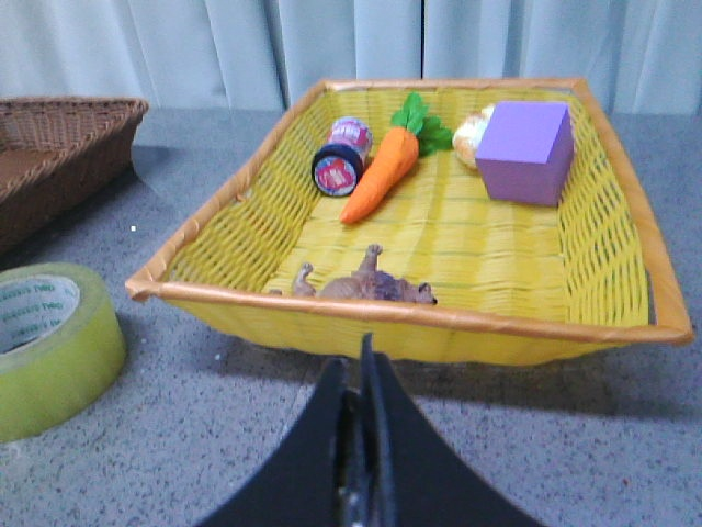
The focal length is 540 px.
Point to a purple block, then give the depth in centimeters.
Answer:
[524,153], 43.4 centimeters

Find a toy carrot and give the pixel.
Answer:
[377,177]

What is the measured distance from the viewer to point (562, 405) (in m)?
0.305

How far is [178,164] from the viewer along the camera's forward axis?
63.3 cm

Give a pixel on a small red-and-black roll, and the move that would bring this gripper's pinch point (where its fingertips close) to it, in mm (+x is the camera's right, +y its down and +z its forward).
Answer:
(337, 168), offset (-12, -107, 378)

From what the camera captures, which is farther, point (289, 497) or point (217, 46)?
point (217, 46)

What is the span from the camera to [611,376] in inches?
12.65

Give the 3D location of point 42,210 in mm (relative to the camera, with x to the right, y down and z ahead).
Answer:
(-277, -37, 495)

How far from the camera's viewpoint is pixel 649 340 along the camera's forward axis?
26.0 centimetres

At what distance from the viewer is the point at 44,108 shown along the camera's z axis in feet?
2.129

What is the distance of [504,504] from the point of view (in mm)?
64

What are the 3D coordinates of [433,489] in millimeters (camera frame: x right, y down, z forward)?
(11, 30, 68)

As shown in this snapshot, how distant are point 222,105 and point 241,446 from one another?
0.604 meters

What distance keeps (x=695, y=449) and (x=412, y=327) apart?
156 mm

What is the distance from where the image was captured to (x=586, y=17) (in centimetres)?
63.0

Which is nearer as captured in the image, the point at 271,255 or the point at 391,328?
the point at 391,328

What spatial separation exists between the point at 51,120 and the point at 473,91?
49.3 cm

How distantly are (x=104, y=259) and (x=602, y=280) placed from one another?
0.390m

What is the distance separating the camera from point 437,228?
0.459 m

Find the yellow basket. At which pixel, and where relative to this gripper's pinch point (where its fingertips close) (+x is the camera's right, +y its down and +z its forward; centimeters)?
[406, 321], offset (2.7, 0.4, 16.1)

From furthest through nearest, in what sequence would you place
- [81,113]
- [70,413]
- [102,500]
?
[81,113] > [70,413] > [102,500]
